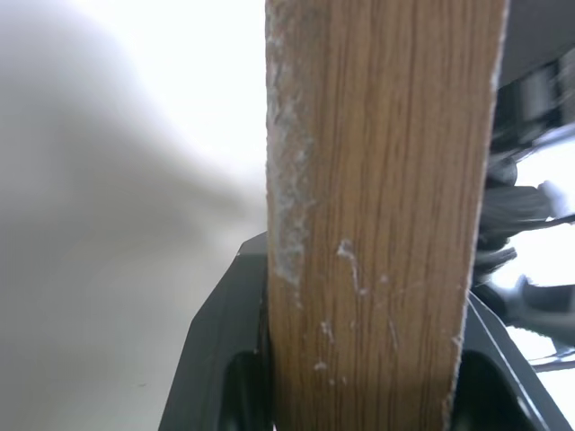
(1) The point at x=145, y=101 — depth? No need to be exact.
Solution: Around 15 cm
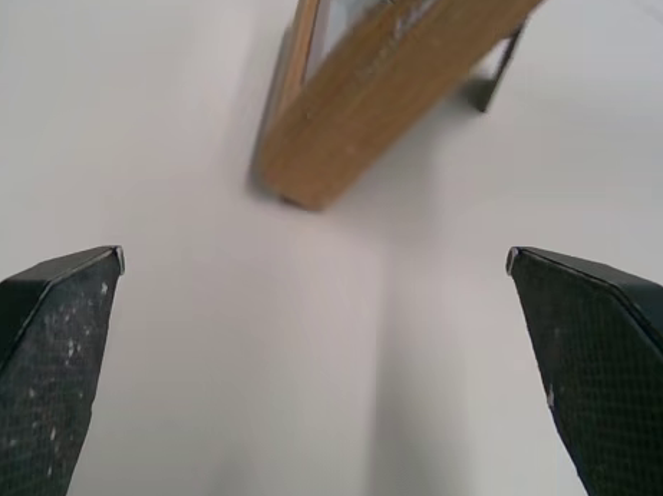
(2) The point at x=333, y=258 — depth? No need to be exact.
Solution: Around 17 cm
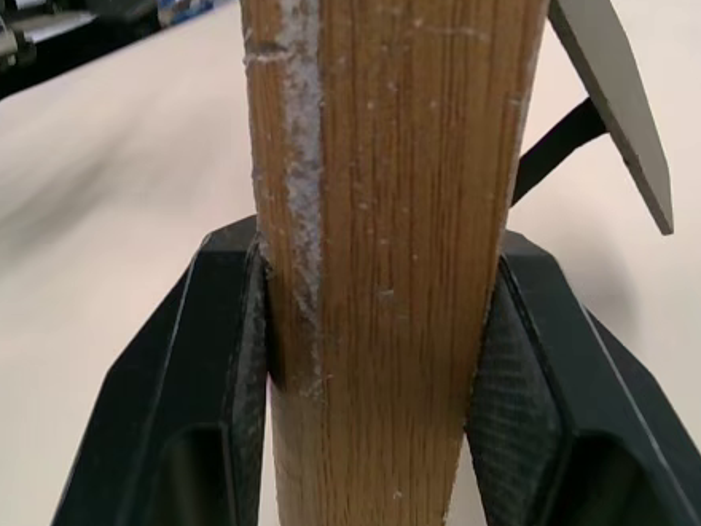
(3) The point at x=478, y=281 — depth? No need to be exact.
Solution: Around 7 cm
